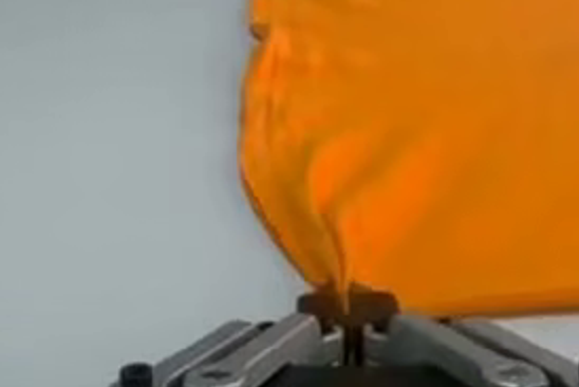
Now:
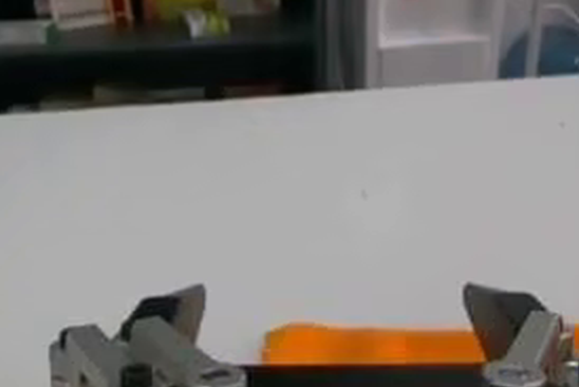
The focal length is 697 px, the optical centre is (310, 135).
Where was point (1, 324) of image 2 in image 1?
[96, 27]
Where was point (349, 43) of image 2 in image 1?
out of view
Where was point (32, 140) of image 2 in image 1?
out of view
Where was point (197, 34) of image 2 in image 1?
out of view
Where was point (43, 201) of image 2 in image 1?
out of view
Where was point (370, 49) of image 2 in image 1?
out of view
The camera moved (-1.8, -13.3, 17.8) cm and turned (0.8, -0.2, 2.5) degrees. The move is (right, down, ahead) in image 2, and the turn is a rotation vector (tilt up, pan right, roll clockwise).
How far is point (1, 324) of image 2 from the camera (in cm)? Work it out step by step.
Match in image 1: (96, 27)
Lens distortion: small
With the camera's turn undone = (96, 27) rotated by (-0.8, 0.2, -2.5) degrees = (95, 46)
Disparity in y = 46 - 324 = -278 px
Pixels from centre = 46 - 135 = -89 px
Depth = (focal length * move down - pixels from centre * move ahead) / disparity = (697 * (-13.3) - (-89) * 17.8) / (-278) = (-9270.1 - (-1584.2)) / (-278) = -7685.9 / (-278) = 27.6 cm
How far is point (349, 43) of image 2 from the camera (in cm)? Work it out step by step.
Match in image 1: out of view, so can't triangulate
Depth by eye: about 155.4 cm
